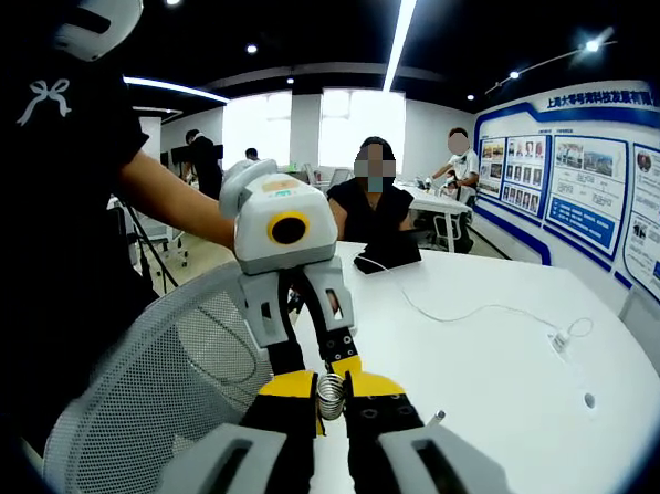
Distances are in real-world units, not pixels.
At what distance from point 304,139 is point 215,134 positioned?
88.49 inches

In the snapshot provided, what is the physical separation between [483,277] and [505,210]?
3.205 meters

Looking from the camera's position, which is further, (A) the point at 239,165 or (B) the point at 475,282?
(B) the point at 475,282

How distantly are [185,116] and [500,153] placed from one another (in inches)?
274.60

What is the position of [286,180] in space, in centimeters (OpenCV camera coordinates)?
(-3.1, -4.8, 16.2)

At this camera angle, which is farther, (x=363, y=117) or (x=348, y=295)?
(x=363, y=117)

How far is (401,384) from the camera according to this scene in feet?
0.950

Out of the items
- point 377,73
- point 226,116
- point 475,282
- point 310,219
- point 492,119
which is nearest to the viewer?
point 310,219

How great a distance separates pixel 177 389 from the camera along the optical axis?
202 millimetres

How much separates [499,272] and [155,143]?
6.632m

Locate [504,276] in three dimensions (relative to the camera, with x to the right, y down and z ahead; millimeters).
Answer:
(587, 90, 621)

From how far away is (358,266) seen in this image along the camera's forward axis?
2.116 ft

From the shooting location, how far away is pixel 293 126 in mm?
4367

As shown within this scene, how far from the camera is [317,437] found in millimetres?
211

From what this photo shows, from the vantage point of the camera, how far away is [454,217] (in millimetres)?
2234

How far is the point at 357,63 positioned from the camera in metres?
3.070

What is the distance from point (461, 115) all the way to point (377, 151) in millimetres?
4357

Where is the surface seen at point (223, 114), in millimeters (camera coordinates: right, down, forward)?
(-2466, -3142, 4418)

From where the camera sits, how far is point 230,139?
4.629m

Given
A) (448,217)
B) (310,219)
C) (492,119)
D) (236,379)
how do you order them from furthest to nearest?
(492,119)
(448,217)
(236,379)
(310,219)

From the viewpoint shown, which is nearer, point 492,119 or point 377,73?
point 492,119

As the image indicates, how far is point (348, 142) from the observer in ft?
14.111

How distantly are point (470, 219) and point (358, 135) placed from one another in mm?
2613
